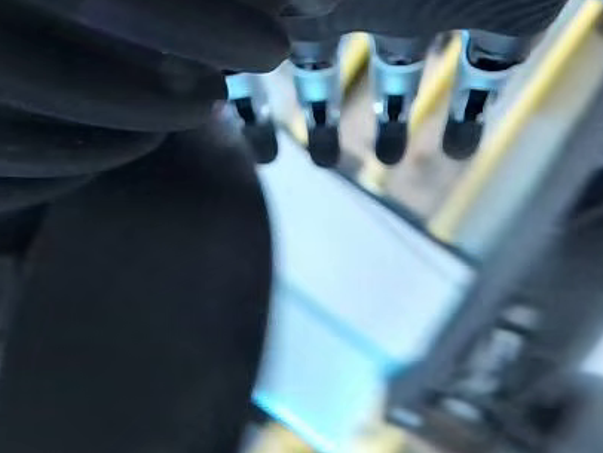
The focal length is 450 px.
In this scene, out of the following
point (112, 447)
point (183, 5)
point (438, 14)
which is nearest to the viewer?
point (183, 5)

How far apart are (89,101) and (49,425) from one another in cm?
9.2

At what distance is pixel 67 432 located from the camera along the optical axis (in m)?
0.115

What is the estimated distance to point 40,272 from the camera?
117 mm

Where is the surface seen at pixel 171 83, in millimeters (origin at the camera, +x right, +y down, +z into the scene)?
(-17, -19, 61)

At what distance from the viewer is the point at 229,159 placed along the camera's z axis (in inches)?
5.18

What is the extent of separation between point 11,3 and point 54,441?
4.10 inches

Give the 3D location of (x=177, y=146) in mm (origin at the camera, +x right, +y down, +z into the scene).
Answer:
(-34, -23, 127)

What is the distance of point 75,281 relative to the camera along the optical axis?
0.391 ft

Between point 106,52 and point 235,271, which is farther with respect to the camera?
point 235,271

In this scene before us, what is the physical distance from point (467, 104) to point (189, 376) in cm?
10.8

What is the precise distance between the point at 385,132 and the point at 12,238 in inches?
4.43

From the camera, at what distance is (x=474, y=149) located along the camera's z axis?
0.490ft

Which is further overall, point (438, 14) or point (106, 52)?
point (438, 14)

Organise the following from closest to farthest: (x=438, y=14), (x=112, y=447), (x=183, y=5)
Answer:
(x=183, y=5), (x=438, y=14), (x=112, y=447)

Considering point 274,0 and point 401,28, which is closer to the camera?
point 274,0

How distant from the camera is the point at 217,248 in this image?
128mm

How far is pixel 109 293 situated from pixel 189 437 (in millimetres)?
43

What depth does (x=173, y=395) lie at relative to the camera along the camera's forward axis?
12.1 centimetres

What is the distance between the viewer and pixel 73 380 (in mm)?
116

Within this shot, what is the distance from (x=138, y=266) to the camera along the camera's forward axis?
0.402ft

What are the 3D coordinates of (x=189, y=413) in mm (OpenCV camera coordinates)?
(-29, 49, 122)

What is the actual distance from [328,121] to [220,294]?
58mm
